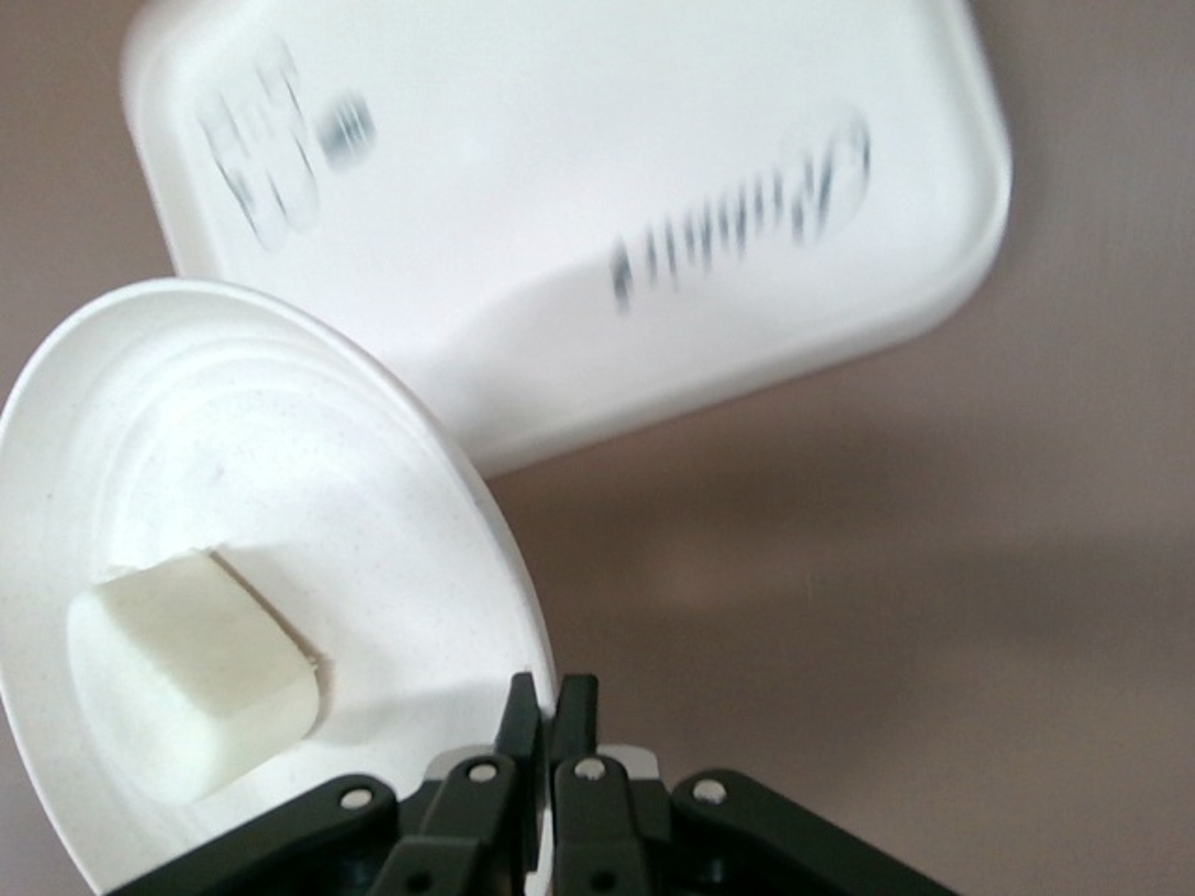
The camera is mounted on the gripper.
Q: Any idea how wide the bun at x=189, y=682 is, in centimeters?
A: 5.6 centimeters.
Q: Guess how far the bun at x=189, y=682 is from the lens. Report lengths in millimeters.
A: 170 millimeters.
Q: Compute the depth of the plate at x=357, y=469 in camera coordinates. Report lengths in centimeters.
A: 17.5 centimeters.
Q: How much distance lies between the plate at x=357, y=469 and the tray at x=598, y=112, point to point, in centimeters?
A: 13.9 centimeters.
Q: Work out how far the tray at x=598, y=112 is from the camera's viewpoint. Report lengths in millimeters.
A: 231 millimeters.
